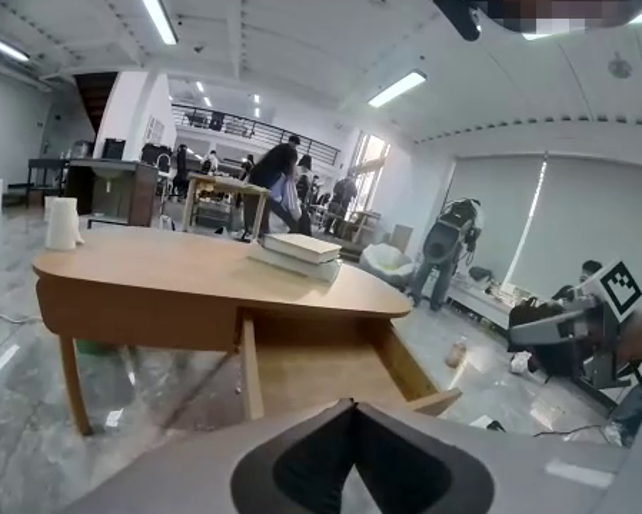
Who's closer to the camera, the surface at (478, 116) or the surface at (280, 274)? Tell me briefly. The surface at (280, 274), I think.
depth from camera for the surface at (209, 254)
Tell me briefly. Roughly 0.56 meters.
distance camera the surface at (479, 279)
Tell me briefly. That's 2.56 meters.
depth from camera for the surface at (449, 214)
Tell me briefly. It's roughly 2.16 meters from the lens.
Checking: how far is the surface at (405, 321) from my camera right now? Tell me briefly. Estimated at 1.72 meters.
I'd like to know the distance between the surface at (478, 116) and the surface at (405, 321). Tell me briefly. Best guess: 3.34 meters.
